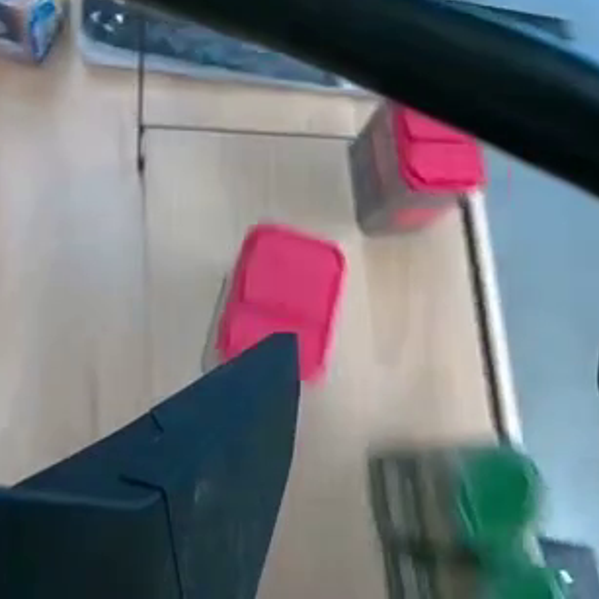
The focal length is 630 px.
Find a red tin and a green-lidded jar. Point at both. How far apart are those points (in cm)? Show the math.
Red tin: at (281, 295), depth ≈ 27.0 cm
Green-lidded jar: at (484, 490), depth ≈ 25.6 cm
Offset across the image ≈ 11.6 cm
Depth offset = 27.0 − 25.6 = 1.4 cm
Straight-line distance = √(offset across the image² + depth offset²) = √(11.6² + 1.4²) = 11.7 cm
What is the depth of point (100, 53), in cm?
40.2
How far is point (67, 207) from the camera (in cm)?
37.1
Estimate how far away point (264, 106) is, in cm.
43.8
